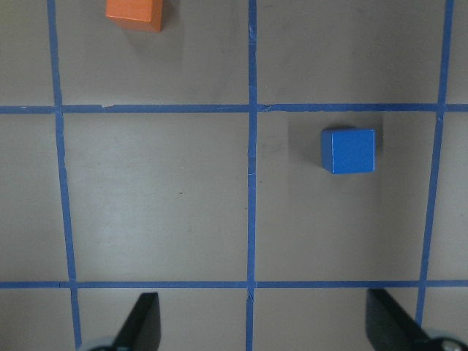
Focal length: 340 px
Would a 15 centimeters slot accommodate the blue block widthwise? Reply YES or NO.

YES.

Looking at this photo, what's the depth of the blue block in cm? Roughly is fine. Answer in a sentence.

In camera coordinates, the blue block has a depth of 39 centimeters.

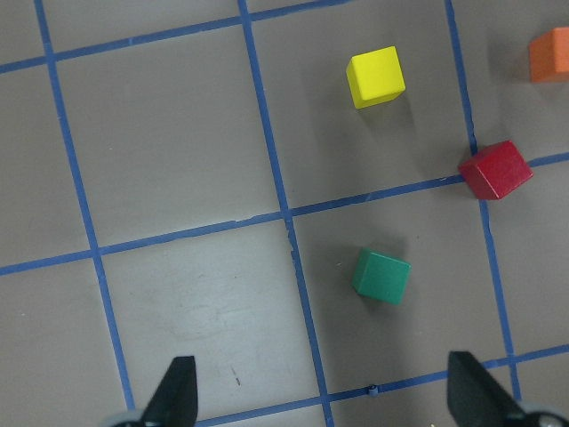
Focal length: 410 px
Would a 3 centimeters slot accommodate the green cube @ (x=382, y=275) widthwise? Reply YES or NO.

NO.

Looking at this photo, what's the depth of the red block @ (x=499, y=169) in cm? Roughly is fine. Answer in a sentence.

In camera coordinates, the red block @ (x=499, y=169) has a depth of 45 centimeters.

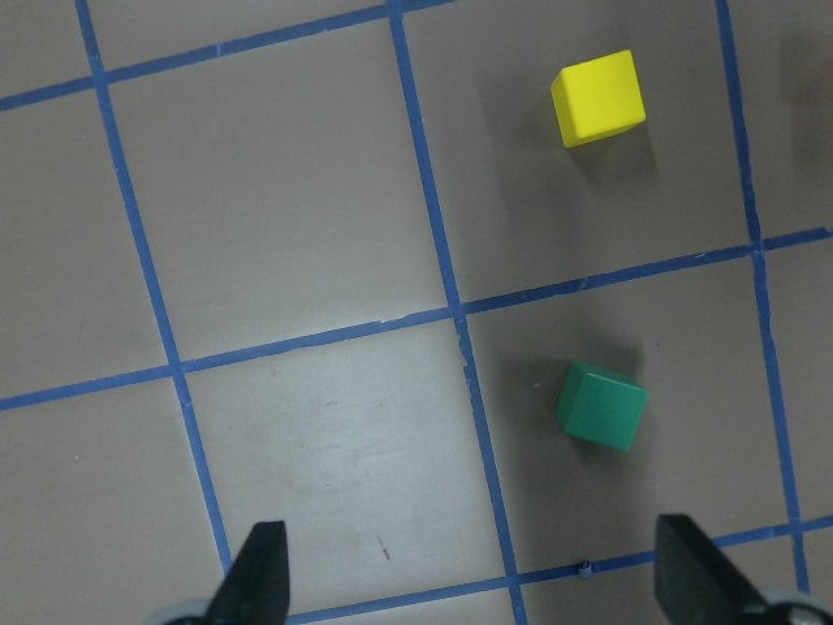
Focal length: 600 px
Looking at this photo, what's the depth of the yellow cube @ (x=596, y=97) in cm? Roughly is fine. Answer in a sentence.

In camera coordinates, the yellow cube @ (x=596, y=97) has a depth of 42 centimeters.

